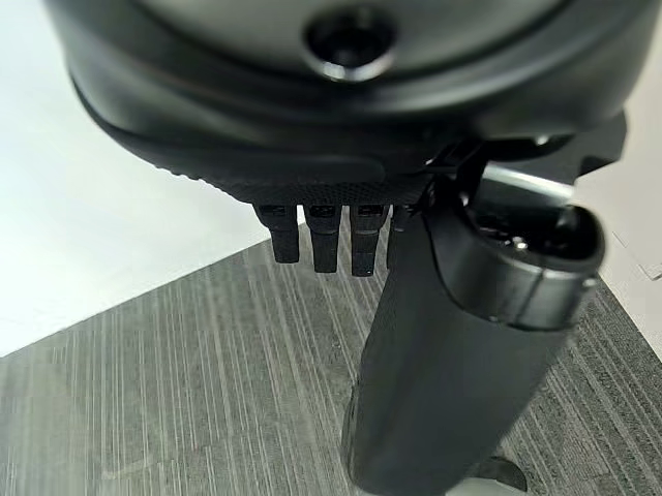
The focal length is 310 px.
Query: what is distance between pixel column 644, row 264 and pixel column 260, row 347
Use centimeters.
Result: ~67.2 cm.
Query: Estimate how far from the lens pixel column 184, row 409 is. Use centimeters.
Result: ~65.1 cm.
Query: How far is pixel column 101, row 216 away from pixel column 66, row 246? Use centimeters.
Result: ~12.4 cm.
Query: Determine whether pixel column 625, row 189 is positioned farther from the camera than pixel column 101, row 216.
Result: No.
